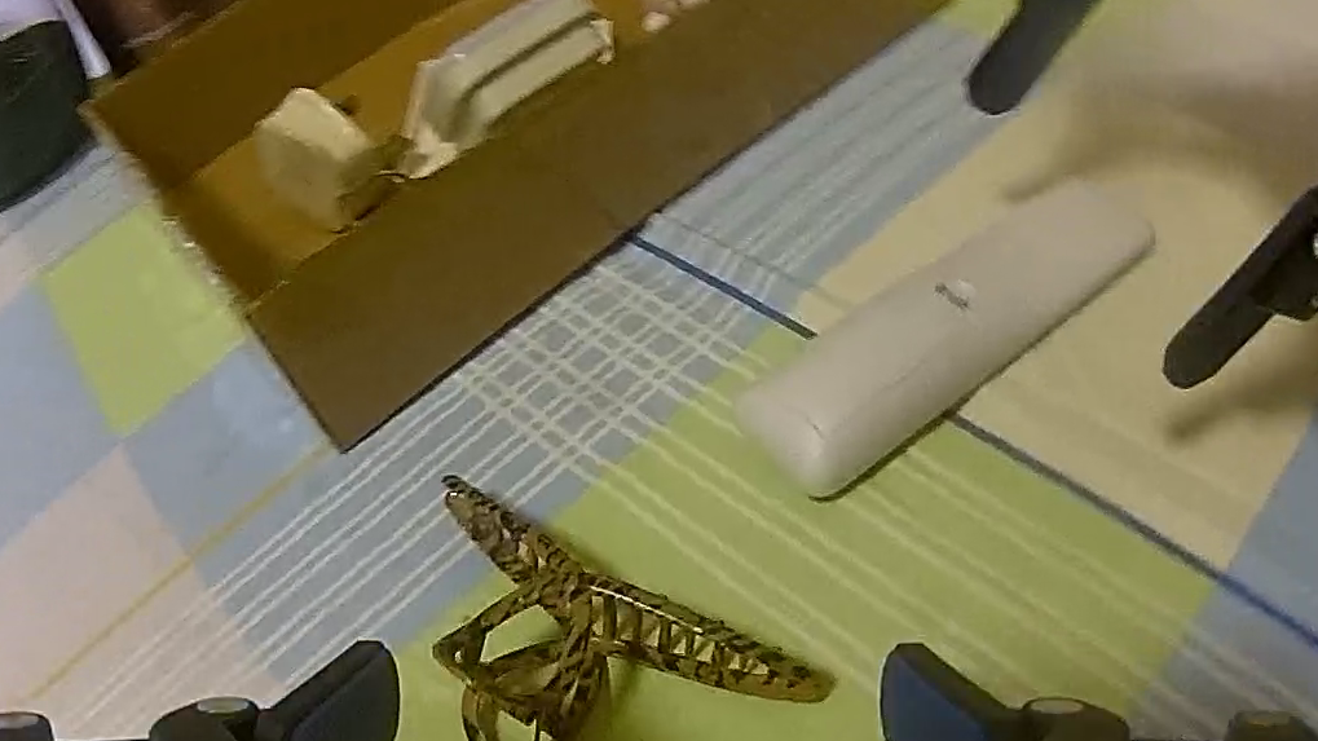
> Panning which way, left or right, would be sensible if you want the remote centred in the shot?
right
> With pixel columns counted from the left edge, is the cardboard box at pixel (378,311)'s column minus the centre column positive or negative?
negative
